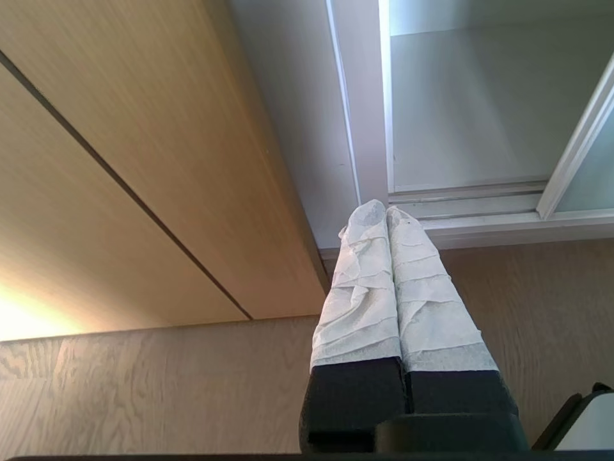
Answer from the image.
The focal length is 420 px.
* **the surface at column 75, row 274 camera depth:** 596 mm.
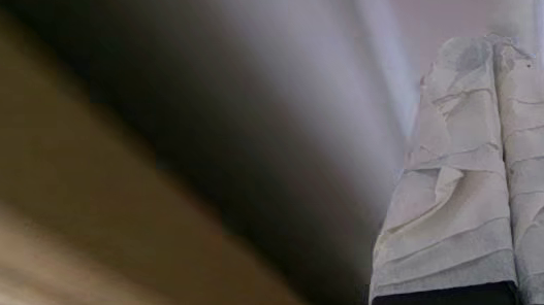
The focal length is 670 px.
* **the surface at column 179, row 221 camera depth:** 318 mm.
